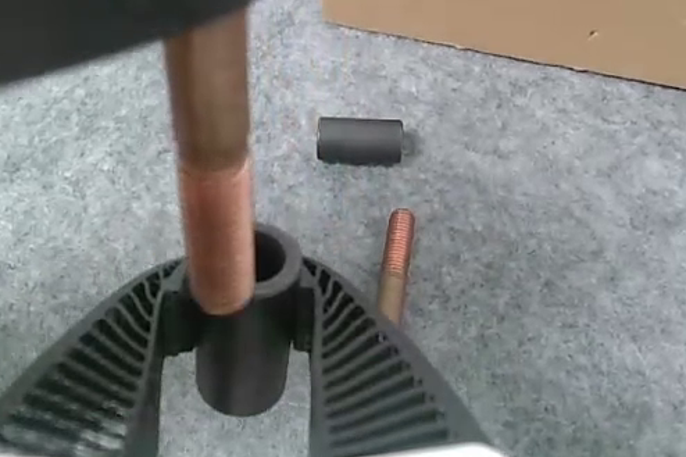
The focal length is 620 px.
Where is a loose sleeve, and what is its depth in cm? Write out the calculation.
Location: (357, 138)
Opposite edges: (317, 139), (403, 143)
Apparent size = √((403 − 317)² + (143 − 139)²) = 86 px
True size ≈ 3.4 cm
Depth = focal length × true size / apparent size = 620 × 3.4 / 86 = 24.5 cm
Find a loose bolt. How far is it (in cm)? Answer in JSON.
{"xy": [395, 264], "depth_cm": 23.0}
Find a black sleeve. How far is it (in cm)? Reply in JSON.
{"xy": [239, 366], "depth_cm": 12.1}
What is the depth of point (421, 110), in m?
0.28
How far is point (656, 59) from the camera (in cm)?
25.9
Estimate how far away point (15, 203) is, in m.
0.27
